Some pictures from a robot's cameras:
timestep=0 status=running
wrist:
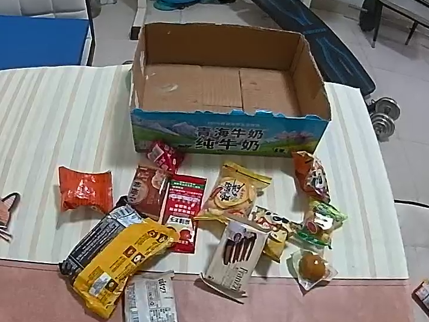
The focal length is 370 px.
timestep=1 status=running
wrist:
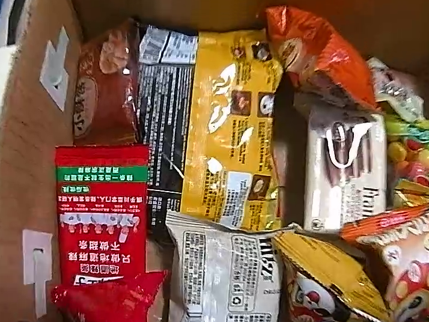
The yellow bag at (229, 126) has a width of 0.052 metres.
